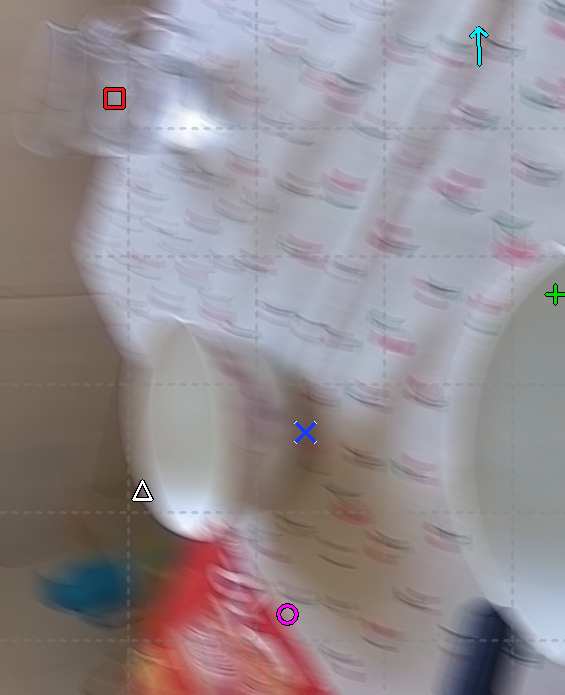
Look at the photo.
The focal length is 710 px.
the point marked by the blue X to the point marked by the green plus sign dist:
22 centimeters.
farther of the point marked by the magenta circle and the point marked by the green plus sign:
The point marked by the magenta circle.
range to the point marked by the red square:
40 centimeters.
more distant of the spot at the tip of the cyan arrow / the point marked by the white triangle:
The point marked by the white triangle.
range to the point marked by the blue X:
36 centimeters.
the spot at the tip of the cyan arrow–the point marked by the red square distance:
22 centimeters.
